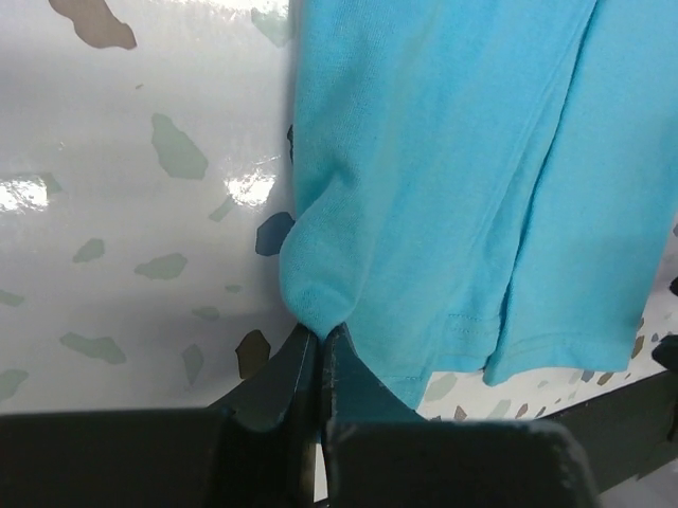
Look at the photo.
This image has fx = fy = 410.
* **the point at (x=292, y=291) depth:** 12 centimetres.
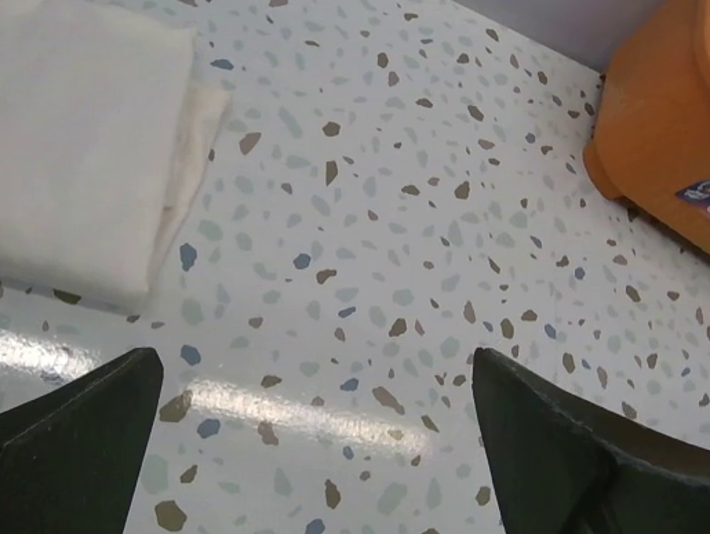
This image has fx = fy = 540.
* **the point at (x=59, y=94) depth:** 36 centimetres.
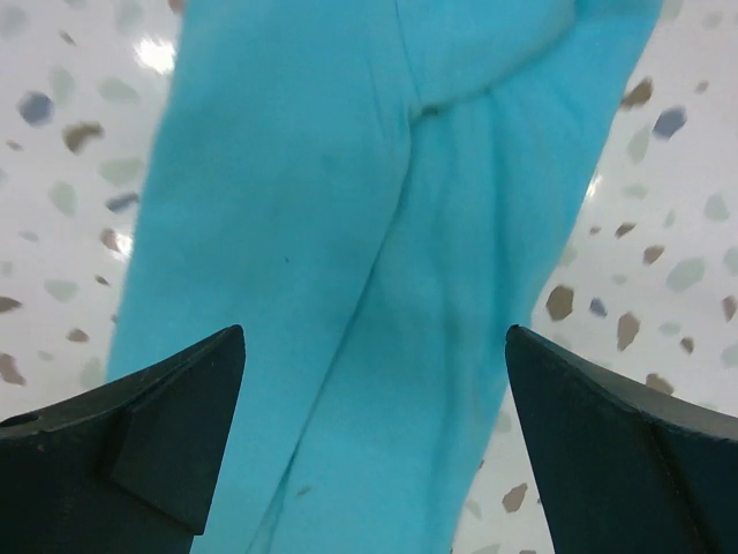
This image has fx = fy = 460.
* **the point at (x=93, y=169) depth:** 21 centimetres.
